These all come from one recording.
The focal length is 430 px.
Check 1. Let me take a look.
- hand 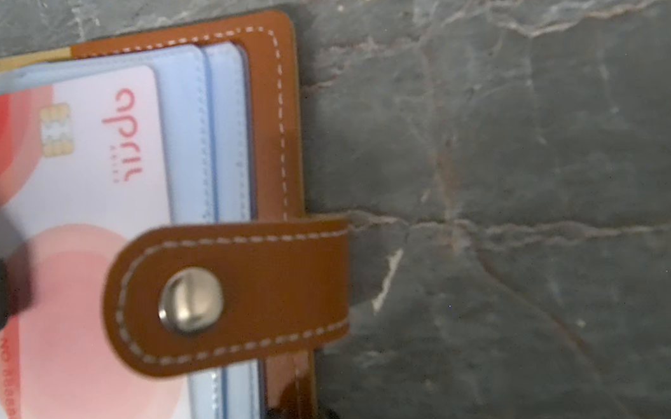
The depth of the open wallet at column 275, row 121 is 9 cm.
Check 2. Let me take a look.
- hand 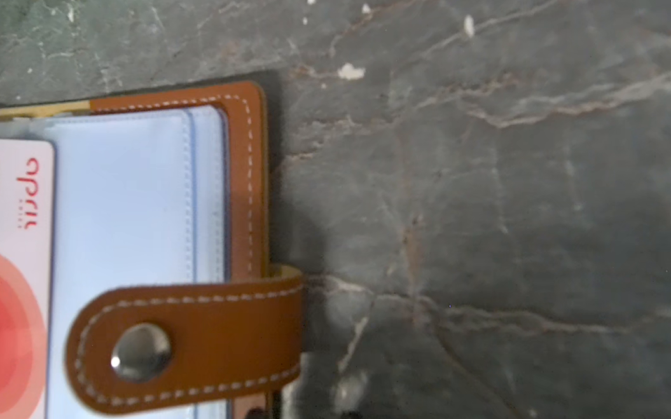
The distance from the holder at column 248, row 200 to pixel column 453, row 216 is 5 cm.
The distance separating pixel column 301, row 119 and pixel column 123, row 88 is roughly 6 cm.
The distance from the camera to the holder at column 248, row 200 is 10 cm.
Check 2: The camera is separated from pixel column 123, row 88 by 12 cm.
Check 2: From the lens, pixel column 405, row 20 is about 10 cm away.
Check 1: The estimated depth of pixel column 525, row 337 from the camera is 9 cm.
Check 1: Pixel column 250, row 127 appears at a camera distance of 9 cm.
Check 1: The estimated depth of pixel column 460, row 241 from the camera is 9 cm.
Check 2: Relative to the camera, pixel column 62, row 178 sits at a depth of 12 cm.
